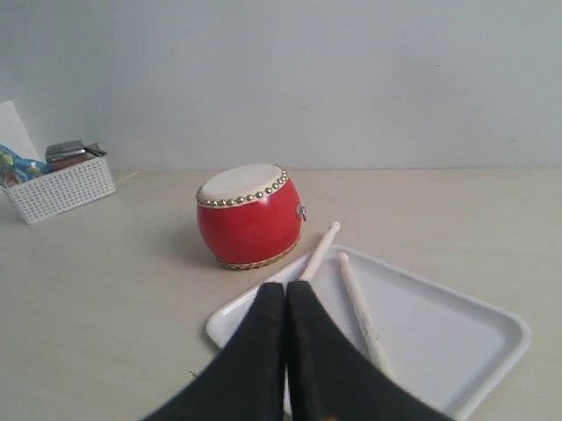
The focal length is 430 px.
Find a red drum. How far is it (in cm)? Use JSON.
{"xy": [250, 210], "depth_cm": 51.4}
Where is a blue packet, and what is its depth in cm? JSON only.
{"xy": [18, 170], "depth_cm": 92.4}
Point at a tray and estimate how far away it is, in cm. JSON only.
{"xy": [451, 344], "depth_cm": 37.3}
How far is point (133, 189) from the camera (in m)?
1.011
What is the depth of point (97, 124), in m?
1.158
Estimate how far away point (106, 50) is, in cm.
99.2
